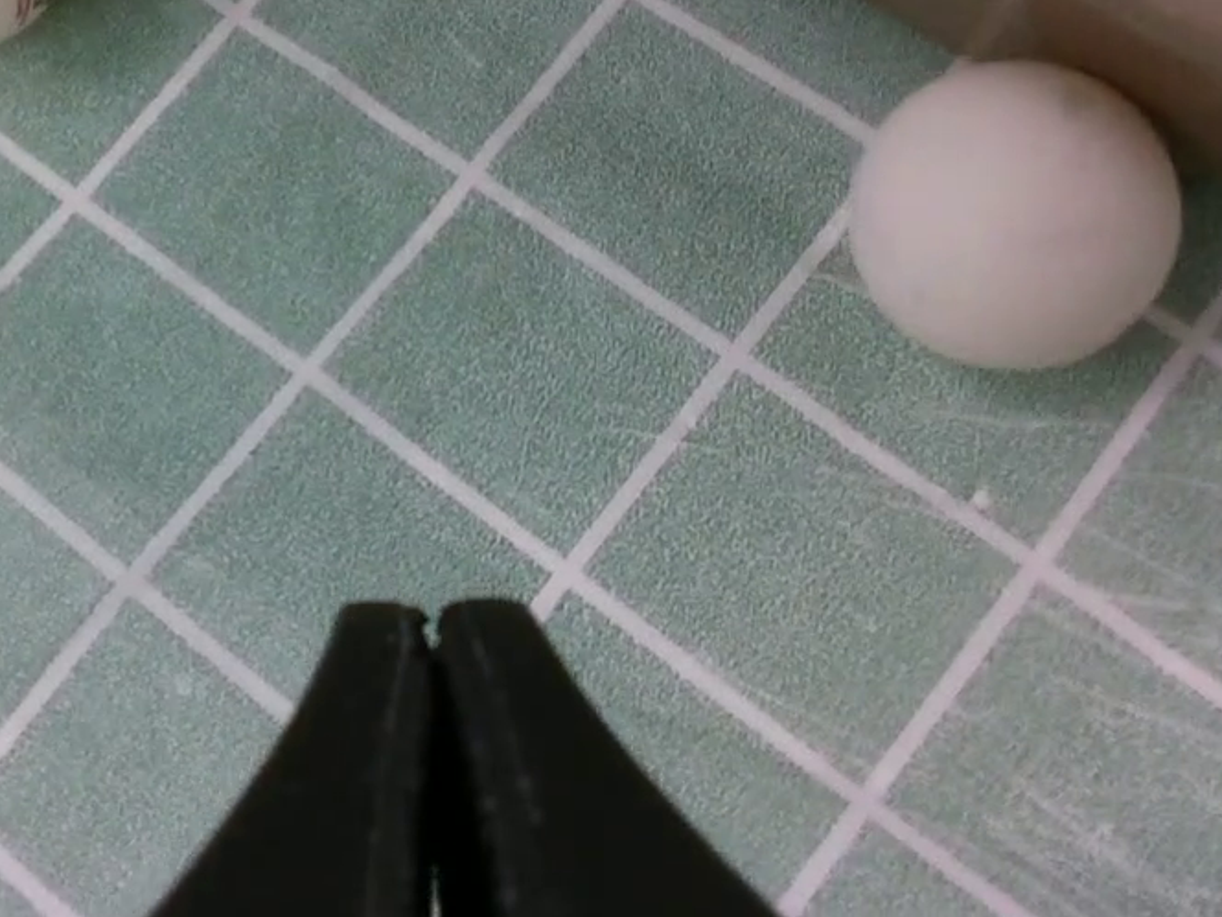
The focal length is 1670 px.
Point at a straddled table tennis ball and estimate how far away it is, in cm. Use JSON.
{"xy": [1013, 240], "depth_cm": 20.6}
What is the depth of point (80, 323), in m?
0.253
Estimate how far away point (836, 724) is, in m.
0.222
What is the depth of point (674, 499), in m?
0.234
